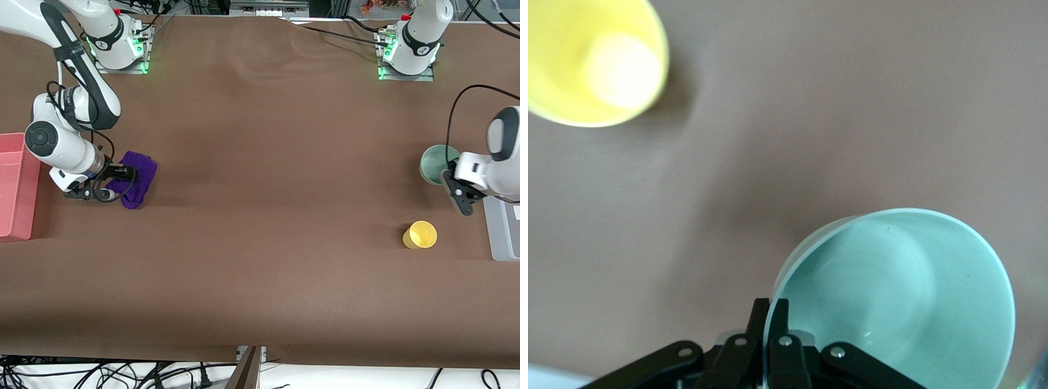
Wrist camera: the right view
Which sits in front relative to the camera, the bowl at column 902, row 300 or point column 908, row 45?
bowl at column 902, row 300
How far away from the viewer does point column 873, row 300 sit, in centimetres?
17.8
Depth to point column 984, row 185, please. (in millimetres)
321
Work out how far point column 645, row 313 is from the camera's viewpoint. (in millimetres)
259
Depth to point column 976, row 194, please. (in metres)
0.321
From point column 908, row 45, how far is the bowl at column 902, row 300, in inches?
8.4
